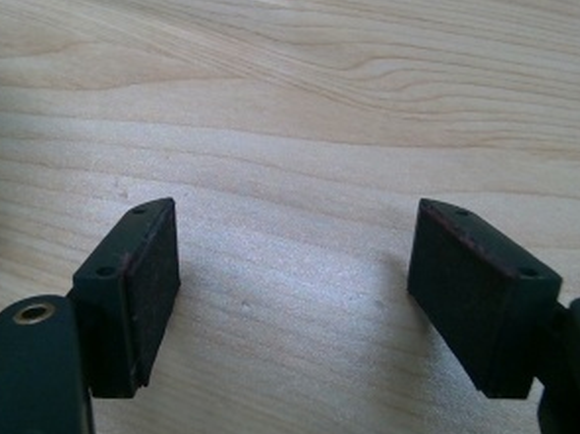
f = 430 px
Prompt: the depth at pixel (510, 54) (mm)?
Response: I'd say 156 millimeters.

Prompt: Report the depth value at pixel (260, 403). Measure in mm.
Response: Roughly 95 millimeters from the viewpoint.

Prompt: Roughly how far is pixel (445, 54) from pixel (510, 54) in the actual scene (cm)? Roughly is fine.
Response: Somewhere around 2 centimeters.

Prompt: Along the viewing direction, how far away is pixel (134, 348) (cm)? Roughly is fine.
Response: About 7 centimeters from the camera.

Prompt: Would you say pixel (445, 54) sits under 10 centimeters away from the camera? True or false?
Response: false

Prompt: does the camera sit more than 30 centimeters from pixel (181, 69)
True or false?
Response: false

